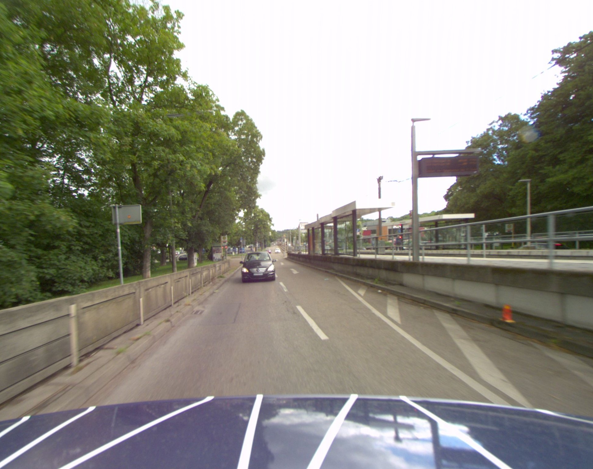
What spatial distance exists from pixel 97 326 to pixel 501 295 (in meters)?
7.15

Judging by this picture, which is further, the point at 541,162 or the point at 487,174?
the point at 487,174

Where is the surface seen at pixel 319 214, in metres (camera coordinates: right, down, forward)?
(3.62, -3.29, 50.13)

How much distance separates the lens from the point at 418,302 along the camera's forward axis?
7744 mm

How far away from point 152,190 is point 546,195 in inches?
1165

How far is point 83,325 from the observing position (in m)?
3.48

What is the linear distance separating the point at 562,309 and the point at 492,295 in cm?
130

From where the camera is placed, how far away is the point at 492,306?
6.01 m

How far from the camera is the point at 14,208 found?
5960 mm

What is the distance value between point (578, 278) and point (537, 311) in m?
0.77

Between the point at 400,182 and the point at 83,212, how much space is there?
74.8 feet

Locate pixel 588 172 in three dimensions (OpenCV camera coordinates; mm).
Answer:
(19496, -4054, 22175)

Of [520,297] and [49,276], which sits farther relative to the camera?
[49,276]

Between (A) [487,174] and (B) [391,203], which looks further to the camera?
(A) [487,174]

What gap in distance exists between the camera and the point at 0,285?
18.1 ft

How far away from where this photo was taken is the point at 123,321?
4606 mm

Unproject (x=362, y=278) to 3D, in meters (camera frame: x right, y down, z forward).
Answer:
(2.86, 2.01, 13.08)

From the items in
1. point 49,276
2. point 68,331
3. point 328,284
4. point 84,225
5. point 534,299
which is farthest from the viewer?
point 328,284

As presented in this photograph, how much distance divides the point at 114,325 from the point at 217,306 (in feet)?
14.2

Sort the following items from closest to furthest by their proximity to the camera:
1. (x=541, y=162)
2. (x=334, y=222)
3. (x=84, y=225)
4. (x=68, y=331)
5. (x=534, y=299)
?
(x=68, y=331)
(x=534, y=299)
(x=84, y=225)
(x=334, y=222)
(x=541, y=162)

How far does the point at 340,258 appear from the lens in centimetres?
1804

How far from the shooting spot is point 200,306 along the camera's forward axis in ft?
28.2

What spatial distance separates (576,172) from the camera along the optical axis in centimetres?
2269
